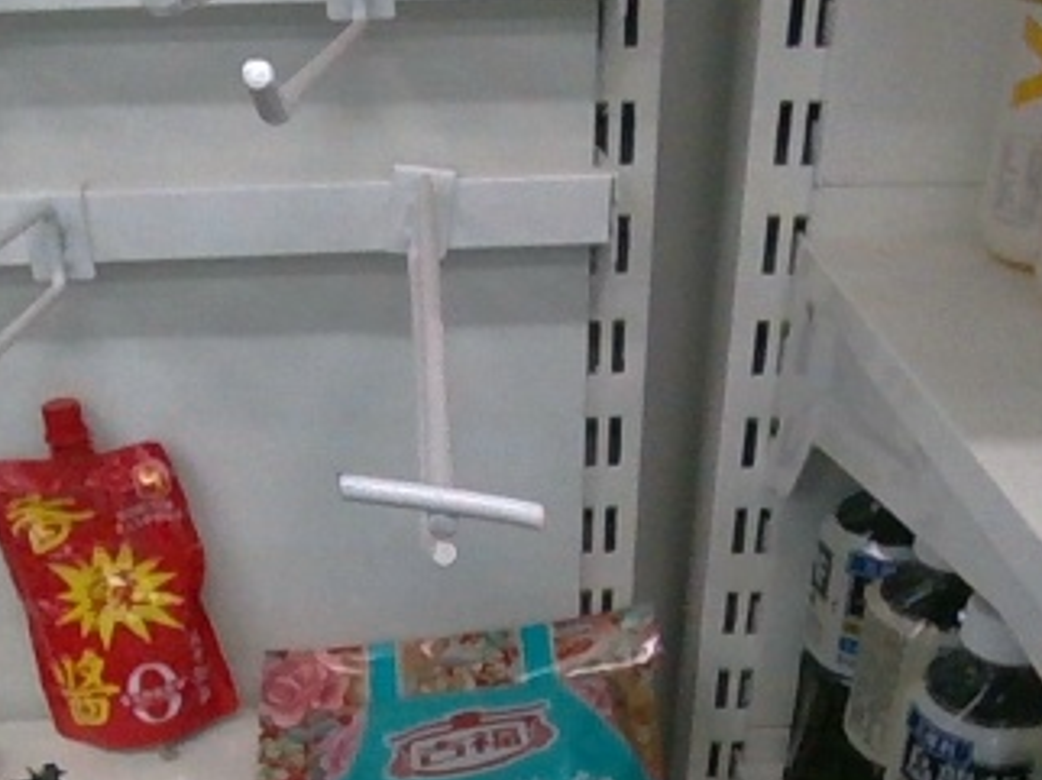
Before I go further, how long is the red packet seen at x=92, y=525 in m? Just the number. Answer: 0.175
What width must the gripper clear to close on the red packet seen at x=92, y=525 in m? Just the number. Answer: 0.087
Distance of the red packet seen at x=92, y=525 from the lens in m? Just the number. Answer: 0.602
